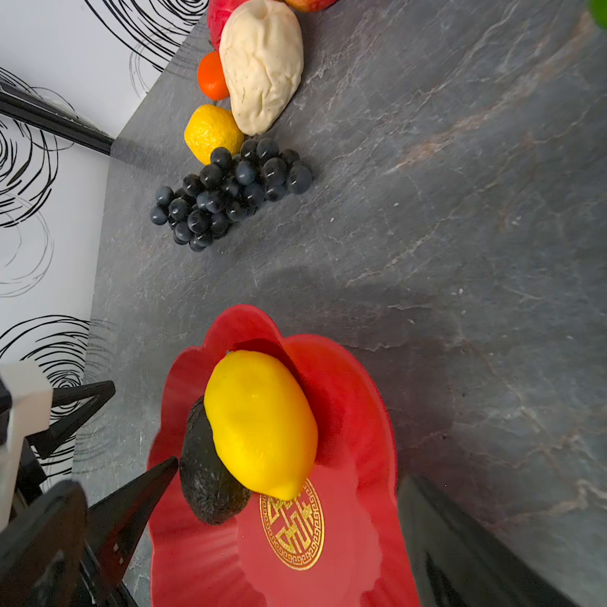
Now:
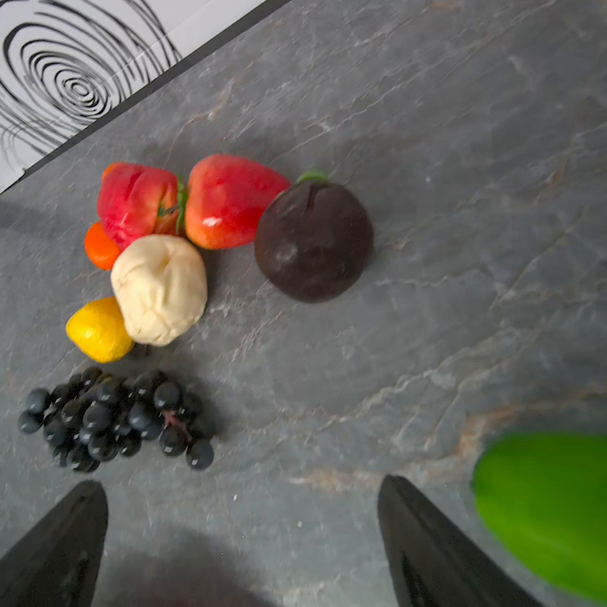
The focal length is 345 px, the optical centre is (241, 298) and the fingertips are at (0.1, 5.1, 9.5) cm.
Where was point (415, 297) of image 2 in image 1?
out of view
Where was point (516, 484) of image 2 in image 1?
out of view
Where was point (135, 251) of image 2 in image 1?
[239, 9]
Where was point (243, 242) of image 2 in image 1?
out of view
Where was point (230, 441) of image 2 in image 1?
[327, 177]
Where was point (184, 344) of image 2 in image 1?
[283, 125]
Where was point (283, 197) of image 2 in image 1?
out of view
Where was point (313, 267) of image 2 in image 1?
out of view
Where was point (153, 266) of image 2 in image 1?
[253, 13]
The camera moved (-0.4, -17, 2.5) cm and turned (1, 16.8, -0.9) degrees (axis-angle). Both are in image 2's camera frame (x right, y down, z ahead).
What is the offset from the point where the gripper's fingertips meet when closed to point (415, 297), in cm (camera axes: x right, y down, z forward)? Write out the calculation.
Match in image 1: out of view, so can't triangulate
Estimated depth ≈ 18.4 cm
Right of the camera = (x - centre x) · depth / focal length = (415 - 241) · 18.4 / 345 = 9.3 cm
Down from the camera = (y - centre y) · depth / focal length = (297 - 298) · 18.4 / 345 = -0.1 cm
Offset = (right, down, depth) - fingertips = (9.3, -0.1, 18.4) - (0.1, 5.1, 9.5) = (9.2, -5.2, 8.9) cm
Between the fingers? no
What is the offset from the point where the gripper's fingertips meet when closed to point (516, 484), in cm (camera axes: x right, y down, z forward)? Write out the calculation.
Match in image 1: out of view, so can't triangulate
Estimated depth ≈ 11.8 cm
Right of the camera ≈ 9.5 cm
Down from the camera ≈ 5.9 cm
Offset = (right, down, depth) - fingertips = (9.5, 5.9, 11.8) - (0.1, 5.1, 9.5) = (9.4, 0.8, 2.3) cm
Between the fingers? no
